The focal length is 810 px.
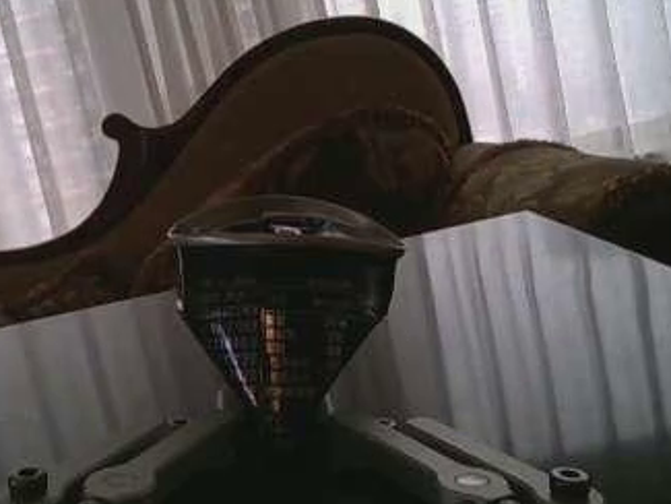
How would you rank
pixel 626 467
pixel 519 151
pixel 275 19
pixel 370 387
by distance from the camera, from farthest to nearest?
1. pixel 275 19
2. pixel 519 151
3. pixel 370 387
4. pixel 626 467

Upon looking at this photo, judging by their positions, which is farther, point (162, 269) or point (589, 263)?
point (162, 269)

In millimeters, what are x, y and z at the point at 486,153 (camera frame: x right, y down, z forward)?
(294, -196, 1640)

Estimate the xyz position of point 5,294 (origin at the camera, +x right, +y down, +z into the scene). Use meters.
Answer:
(-0.753, 0.098, 1.772)

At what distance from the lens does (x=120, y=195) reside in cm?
185.9

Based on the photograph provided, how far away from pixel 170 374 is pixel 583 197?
79.9 cm

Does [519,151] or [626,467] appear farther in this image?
[519,151]

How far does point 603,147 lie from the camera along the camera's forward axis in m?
2.583

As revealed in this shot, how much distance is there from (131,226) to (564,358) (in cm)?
156.2

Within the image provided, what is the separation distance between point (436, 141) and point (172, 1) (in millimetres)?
1095

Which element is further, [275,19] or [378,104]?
[275,19]

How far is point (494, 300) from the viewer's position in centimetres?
50.6

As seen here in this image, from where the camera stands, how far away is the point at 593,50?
254.5 centimetres

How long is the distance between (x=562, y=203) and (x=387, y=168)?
1.654 ft

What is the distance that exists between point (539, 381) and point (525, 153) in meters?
1.217

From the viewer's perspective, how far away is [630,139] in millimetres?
2615

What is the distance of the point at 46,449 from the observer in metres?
0.405

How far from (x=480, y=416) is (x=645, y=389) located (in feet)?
0.229

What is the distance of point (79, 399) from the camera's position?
1.541 feet

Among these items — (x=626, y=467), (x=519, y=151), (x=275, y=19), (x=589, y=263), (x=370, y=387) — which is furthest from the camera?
(x=275, y=19)

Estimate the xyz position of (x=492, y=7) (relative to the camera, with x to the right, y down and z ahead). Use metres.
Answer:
(0.472, -0.747, 2.494)

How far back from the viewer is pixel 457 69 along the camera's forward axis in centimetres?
251.0

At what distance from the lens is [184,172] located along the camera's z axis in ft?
6.053
